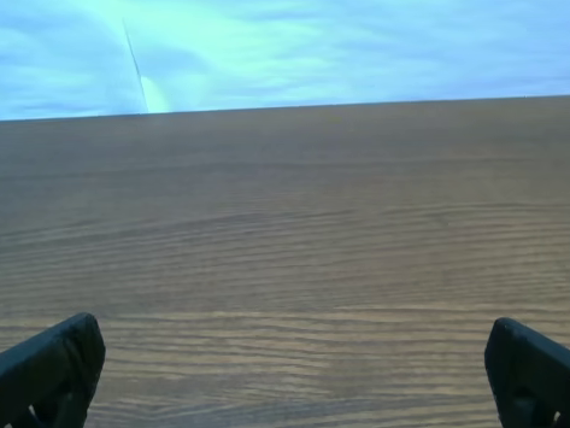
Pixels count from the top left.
Seen from the camera, the spot at (266, 36) lies at a depth of 55 cm.
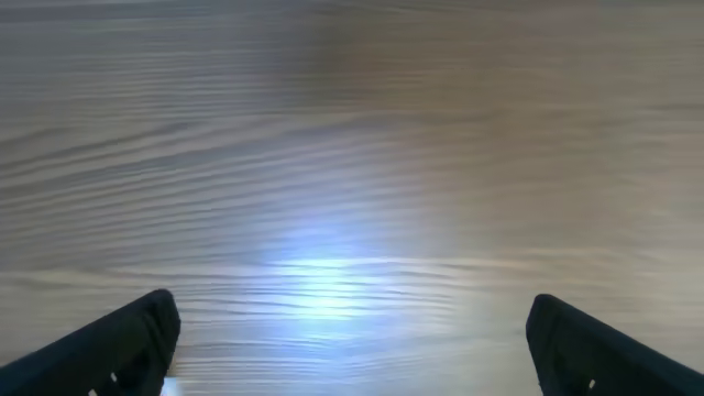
Seen from the camera, the spot at (110, 165) lies at a depth of 30 cm.
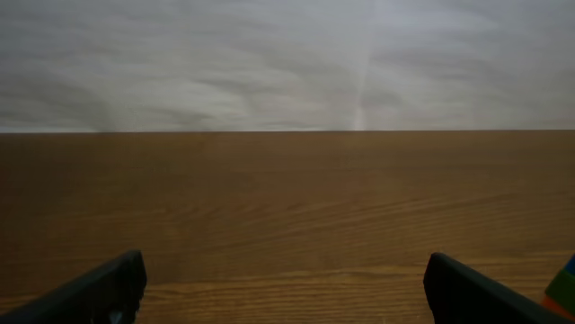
Seen from the camera, the spot at (197, 274) lies at a depth of 30 cm.
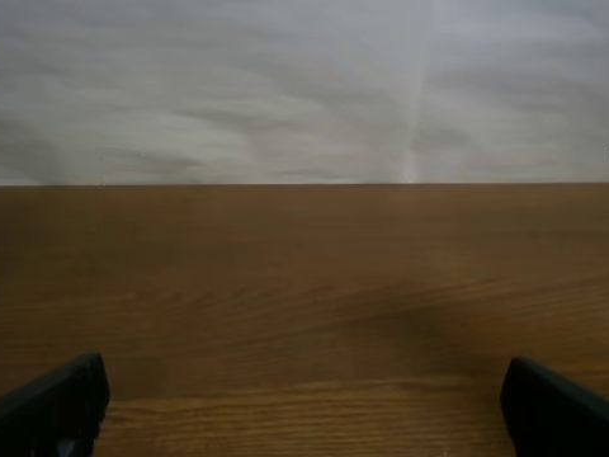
Seen from the camera, the spot at (536, 216) lies at a depth of 59 cm.
